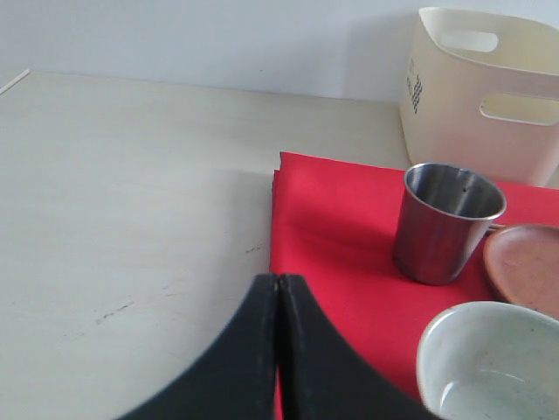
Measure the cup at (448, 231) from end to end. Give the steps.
True size ~ 9.9 cm
Edges: (441, 284), (458, 167)
Apparent size = sqrt((458 - 441)**2 + (284 - 167)**2) = 118 px
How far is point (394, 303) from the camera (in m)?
0.345
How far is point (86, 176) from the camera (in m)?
0.455
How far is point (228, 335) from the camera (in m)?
0.083
